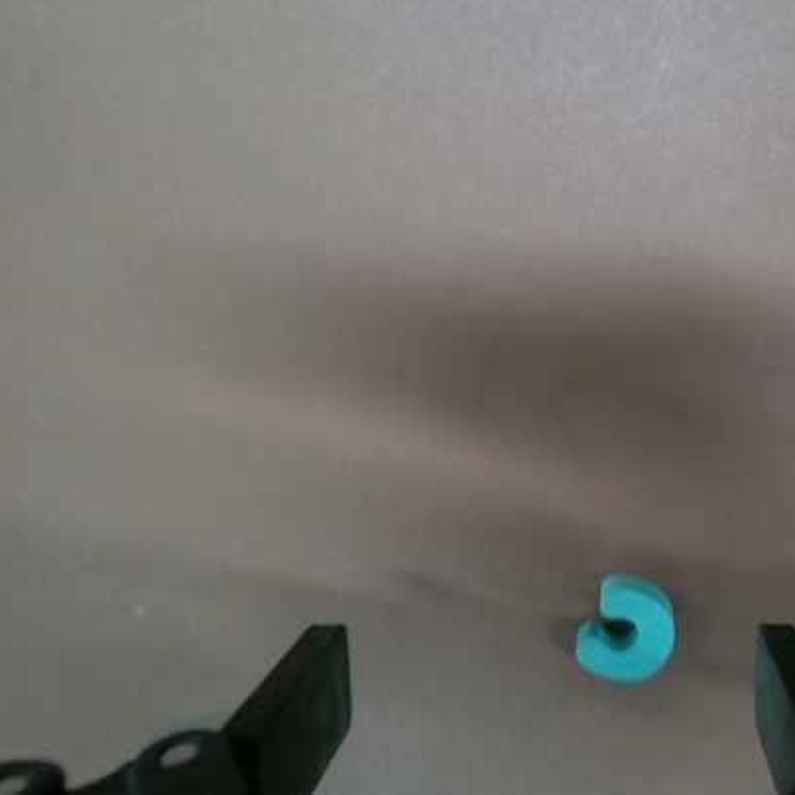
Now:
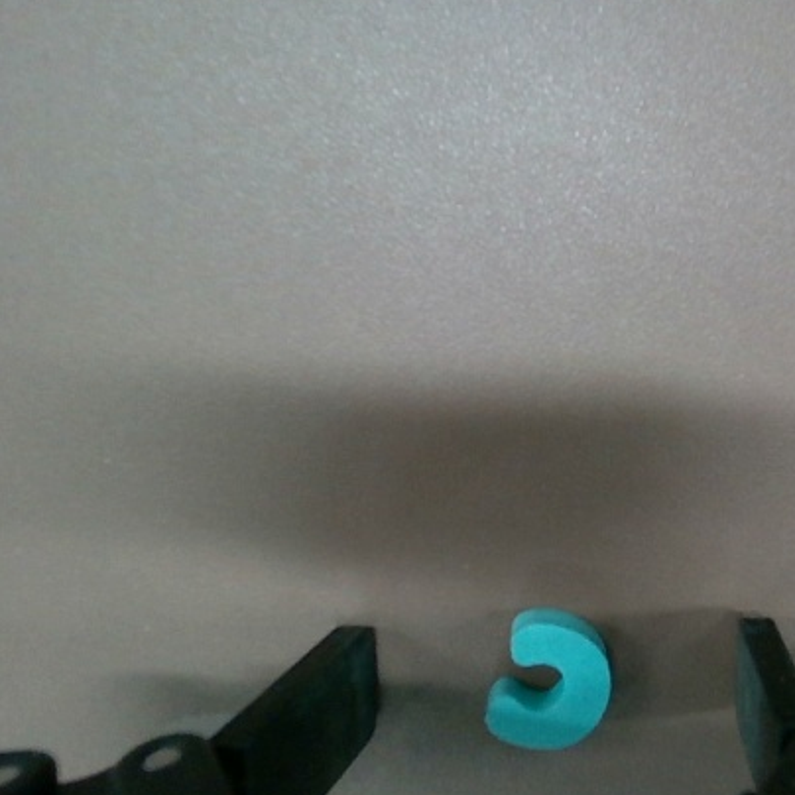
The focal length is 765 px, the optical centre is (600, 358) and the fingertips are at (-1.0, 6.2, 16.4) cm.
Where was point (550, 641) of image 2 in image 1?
[630, 602]
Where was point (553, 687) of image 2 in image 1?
[630, 634]
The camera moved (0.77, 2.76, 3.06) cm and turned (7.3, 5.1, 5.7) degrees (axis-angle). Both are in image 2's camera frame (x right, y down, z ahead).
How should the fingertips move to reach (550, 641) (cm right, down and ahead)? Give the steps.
Match in image 1: (630, 602)
Lens distortion: small
With the camera's turn undone = (630, 602) rotated by (-7.3, -5.1, -5.7) degrees = (592, 713)
Parallax in y = 713 − 641 = 72 px
Pixels from centre = 713 − 358 = 355 px
Depth = (focal length × move down − pixels from centre × move ahead) ÷ parallax = (765 × 2.76 − 355 × 3.06) ÷ 72 = (2111.4 − 1086.3) ÷ 72 = 1025.1 ÷ 72 = 14.2 cm
Right of the camera = (x − centre x) × depth ÷ focal length = (550 − 600) × 14.2 ÷ 765 = -0.9 cm
Down from the camera = (y − centre y) × depth ÷ focal length = (641 − 358) × 14.2 ÷ 765 = 5.3 cm
Offset = (right, down, depth) − fingertips = (-0.9, 5.3, 14.2) − (-1.0, 6.2, 16.4) = (0.1, -0.9, -2.2) cm
Would the fingertips close on that exact spot? maybe
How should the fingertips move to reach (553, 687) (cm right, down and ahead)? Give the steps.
Match in image 1: (630, 634)
Lens distortion: small
With the camera's turn undone = (630, 634) rotated by (-7.3, -5.1, -5.7) degrees = (595, 748)
Parallax in y = 748 − 687 = 61 px
Pixels from centre = 748 − 358 = 390 px
Depth = (focal length × move down − pixels from centre × move ahead) ÷ parallax = (765 × 2.76 − 390 × 3.06) ÷ 61 = (2111.4 − 1193.4) ÷ 61 = 918 ÷ 61 = 15.0 cm
Right of the camera = (x − centre x) × depth ÷ focal length = (553 − 600) × 15.0 ÷ 765 = -0.9 cm
Down from the camera = (y − centre y) × depth ÷ focal length = (687 − 358) × 15.0 ÷ 765 = 6.5 cm
Offset = (right, down, depth) − fingertips = (-0.9, 6.5, 15.0) − (-1.0, 6.2, 16.4) = (0.1, 0.3, -1.4) cm
Would the fingertips close on that exact spot? yes
